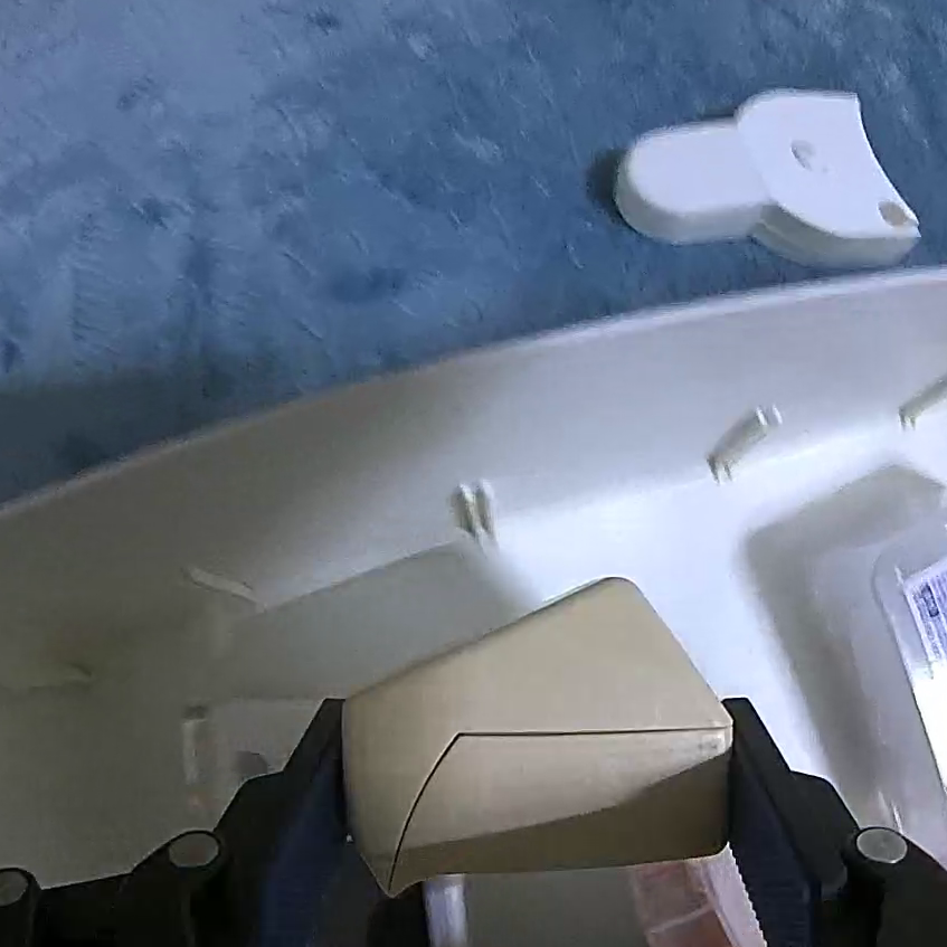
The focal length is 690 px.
Query: Could you tell me how long the beige wedge-shaped box is in the real world? A rough figure will do.
Result: about 2 inches
Query: What's the straight distance from the white tray at (417, 395) over to the beige wedge-shaped box at (529, 708)? A rough figure will do.
Result: about 2 inches
